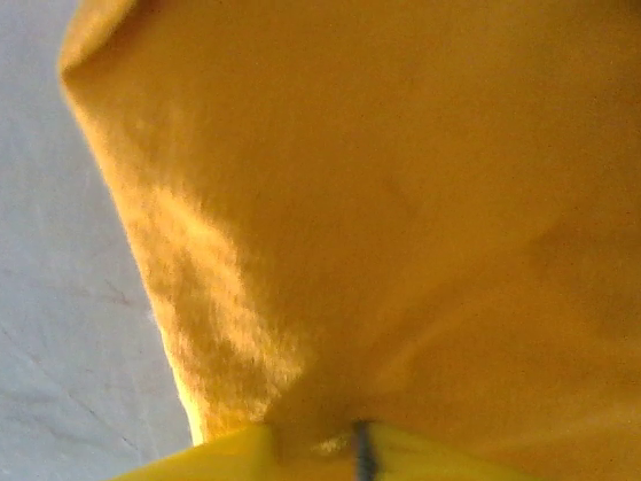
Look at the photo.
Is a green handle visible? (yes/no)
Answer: No
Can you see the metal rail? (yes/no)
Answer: No
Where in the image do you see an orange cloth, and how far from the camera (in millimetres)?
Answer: 406,195, 93 mm
